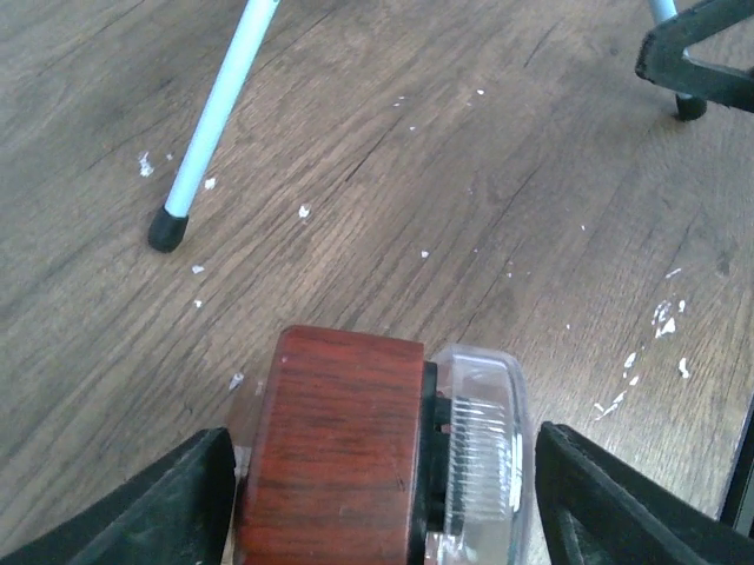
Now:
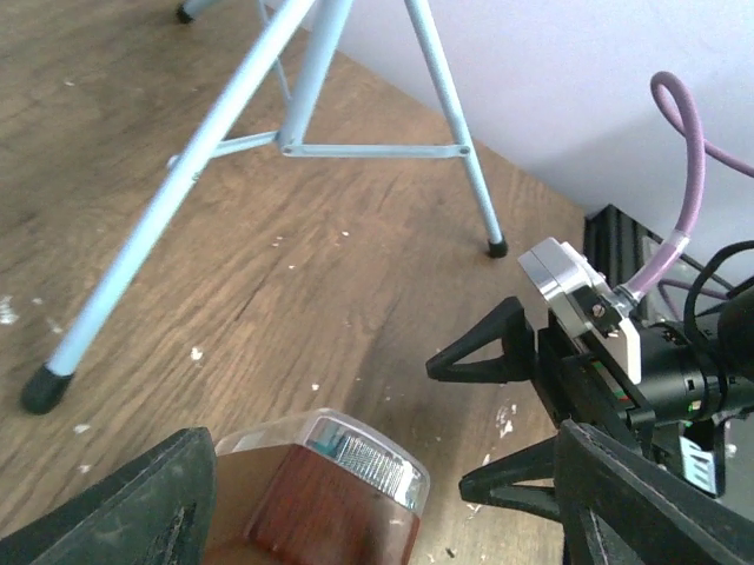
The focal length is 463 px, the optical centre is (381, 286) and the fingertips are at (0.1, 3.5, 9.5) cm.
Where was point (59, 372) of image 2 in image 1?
[173, 213]
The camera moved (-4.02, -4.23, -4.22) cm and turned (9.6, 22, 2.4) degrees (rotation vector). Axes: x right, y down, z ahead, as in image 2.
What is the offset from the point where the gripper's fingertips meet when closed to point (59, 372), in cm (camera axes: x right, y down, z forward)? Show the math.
In image 1: (173, 213)
Lens distortion: small
With the camera's turn undone = (173, 213) rotated by (-9.6, -22, -2.4) degrees = (-99, 298)
Disparity in x = -99 - 59 = -158 px
Pixels from centre = -99 - 381 = -480 px
Depth = (focal length * move right - pixels from centre * move ahead) / disparity = (463 * (-4.02) - (-480) * (-4.22)) / (-158) = (-1861.26 - 2025.6) / (-158) = -3886.86 / (-158) = 24.6 cm
Right of the camera: about -17.4 cm
Down from the camera: about 4.6 cm
Offset = (right, down, depth) - fingertips = (-17.4, 4.6, 24.6) - (0.1, 3.5, 9.5) = (-17.5, 1.1, 15.1) cm
Between the fingers? no
